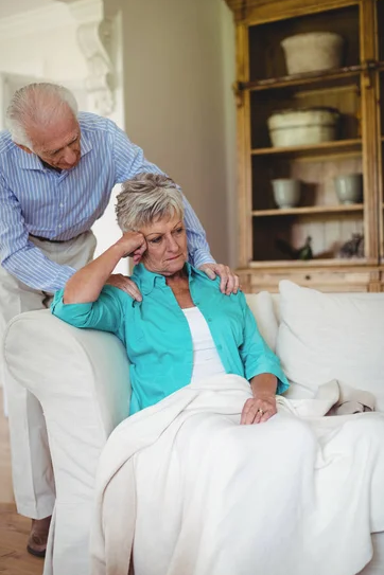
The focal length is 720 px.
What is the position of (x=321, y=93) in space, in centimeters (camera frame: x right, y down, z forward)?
(78, -117, 434)

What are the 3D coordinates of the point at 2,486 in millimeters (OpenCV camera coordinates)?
(-758, 798, 2900)

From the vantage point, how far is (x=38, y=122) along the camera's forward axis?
1.95m

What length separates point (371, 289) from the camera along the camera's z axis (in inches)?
153

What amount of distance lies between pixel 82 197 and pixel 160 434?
904 millimetres

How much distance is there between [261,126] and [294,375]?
257 centimetres

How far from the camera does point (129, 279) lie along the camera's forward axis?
1987mm

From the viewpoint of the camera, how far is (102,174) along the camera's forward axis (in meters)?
2.27

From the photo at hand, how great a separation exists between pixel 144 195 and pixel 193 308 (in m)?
0.34

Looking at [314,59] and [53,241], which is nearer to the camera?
[53,241]

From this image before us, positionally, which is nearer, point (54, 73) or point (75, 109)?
point (75, 109)

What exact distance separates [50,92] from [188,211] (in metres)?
0.53

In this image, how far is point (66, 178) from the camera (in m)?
2.19

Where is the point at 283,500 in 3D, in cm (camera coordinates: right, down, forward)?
(19, 44, 149)

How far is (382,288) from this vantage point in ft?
12.7

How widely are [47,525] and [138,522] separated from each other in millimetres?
746

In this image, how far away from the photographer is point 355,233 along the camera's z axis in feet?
14.0

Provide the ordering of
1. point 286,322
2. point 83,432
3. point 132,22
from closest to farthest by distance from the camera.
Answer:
1. point 83,432
2. point 286,322
3. point 132,22

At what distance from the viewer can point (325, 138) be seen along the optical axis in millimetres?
4086

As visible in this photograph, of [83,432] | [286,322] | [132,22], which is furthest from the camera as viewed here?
[132,22]

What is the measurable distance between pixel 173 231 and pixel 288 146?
7.70 feet

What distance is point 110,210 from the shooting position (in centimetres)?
385
